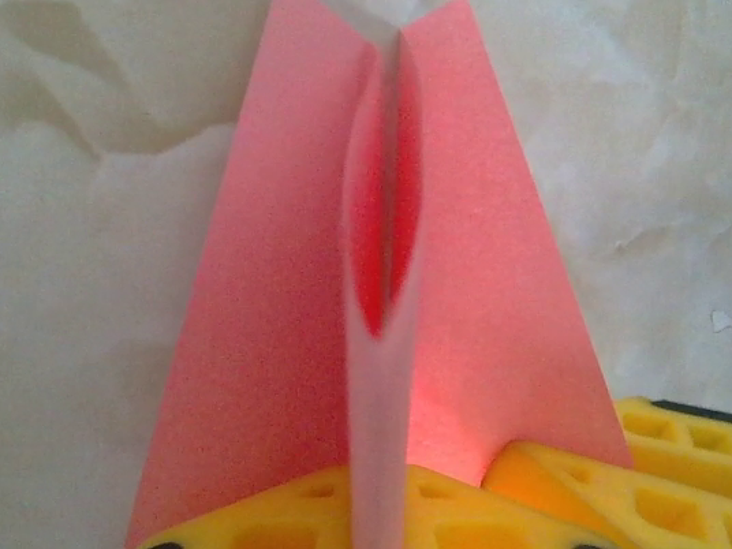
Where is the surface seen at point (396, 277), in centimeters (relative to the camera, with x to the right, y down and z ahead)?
(0.6, 0.1, 10.1)

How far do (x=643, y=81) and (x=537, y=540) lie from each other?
10.8 cm

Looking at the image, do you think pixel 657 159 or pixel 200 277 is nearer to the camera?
pixel 200 277

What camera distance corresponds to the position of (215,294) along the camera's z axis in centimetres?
8.6

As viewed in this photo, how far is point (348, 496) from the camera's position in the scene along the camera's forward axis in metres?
0.076

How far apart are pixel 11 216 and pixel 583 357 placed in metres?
0.096

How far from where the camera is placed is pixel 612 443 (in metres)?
0.103

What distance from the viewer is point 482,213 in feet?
0.331

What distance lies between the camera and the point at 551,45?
0.111 m

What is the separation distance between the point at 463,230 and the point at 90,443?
0.072m

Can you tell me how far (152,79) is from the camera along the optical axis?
79 millimetres

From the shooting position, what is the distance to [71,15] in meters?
0.073

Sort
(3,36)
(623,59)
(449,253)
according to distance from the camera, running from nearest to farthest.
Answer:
(3,36) → (449,253) → (623,59)

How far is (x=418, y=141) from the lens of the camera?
0.097 meters

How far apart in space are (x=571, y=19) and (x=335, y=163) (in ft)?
0.206

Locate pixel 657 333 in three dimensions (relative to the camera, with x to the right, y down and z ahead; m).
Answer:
(0.080, 0.016, 0.144)

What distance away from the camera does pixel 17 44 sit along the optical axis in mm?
71

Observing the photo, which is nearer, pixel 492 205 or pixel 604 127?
pixel 492 205

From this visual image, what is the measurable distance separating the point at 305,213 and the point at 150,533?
0.194ft

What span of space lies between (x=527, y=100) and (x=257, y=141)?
0.058 meters

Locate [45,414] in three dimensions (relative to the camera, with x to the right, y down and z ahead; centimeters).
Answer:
(-4.8, 2.1, 8.0)

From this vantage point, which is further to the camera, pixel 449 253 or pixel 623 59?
pixel 623 59

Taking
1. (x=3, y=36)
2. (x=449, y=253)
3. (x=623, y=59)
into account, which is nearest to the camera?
(x=3, y=36)
